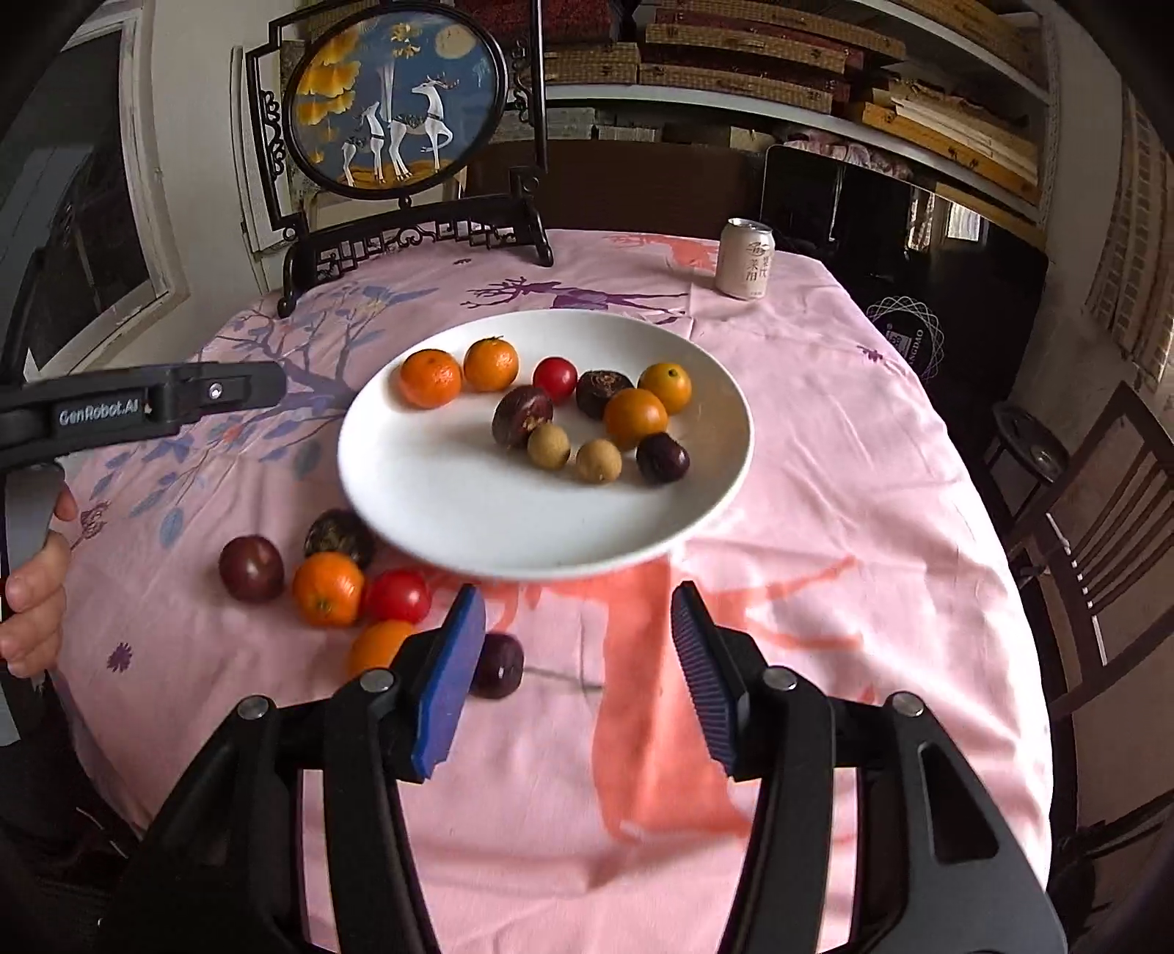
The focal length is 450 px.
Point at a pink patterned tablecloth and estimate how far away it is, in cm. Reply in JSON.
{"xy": [843, 441], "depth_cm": 28.9}
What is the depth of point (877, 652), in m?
0.176
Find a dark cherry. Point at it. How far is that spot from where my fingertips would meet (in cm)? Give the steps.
Where the fingertips would meet: at (584, 604), depth ~ 12.9 cm
Dark cherry: at (661, 459), depth ~ 24.5 cm
Ahead = object depth - fingertip depth = 24.5 - 12.9 = 11.6 cm
Right of the fingertips ~ 4.3 cm
Down from the fingertips ~ -4.8 cm
Total distance = sqrt(ahead**2 + right**2 + down**2) = sqrt(11.6**2 + 4.3**2 + (-4.8)**2) = 13.3 cm
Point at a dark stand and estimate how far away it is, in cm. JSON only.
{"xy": [397, 117], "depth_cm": 41.5}
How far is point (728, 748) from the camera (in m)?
0.068
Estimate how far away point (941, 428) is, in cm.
29.5
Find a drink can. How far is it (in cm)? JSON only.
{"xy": [746, 259], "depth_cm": 44.4}
